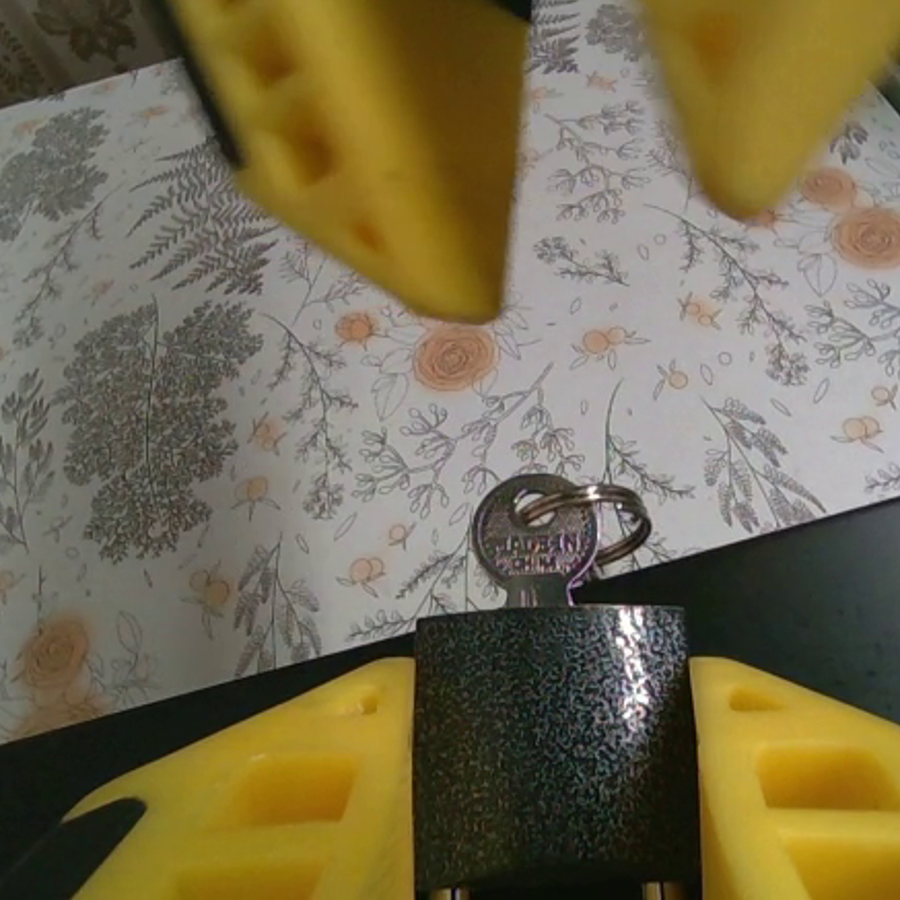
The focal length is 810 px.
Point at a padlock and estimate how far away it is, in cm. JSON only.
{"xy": [552, 748], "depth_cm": 8.2}
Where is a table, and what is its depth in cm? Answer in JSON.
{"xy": [184, 388], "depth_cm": 38.6}
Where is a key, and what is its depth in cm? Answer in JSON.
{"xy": [536, 534], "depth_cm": 10.1}
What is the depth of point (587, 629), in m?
0.089
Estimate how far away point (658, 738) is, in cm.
7.2
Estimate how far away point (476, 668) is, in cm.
8.7
